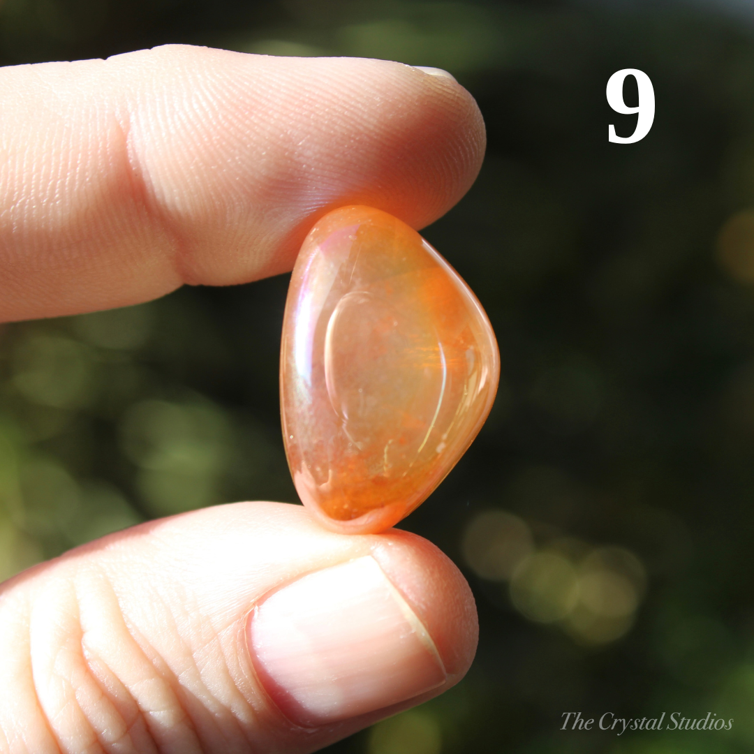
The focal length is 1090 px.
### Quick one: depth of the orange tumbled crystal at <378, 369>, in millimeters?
The orange tumbled crystal at <378, 369> sits about 85 mm away.

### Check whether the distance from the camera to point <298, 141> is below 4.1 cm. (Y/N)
N

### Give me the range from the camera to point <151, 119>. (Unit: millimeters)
It's roughly 92 mm from the lens.

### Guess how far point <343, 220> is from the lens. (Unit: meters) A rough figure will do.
I'd estimate 0.09 m.

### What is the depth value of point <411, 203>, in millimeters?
Its depth is about 95 mm.

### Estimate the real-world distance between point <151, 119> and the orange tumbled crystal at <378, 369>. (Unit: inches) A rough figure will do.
Somewhere around 1 in.

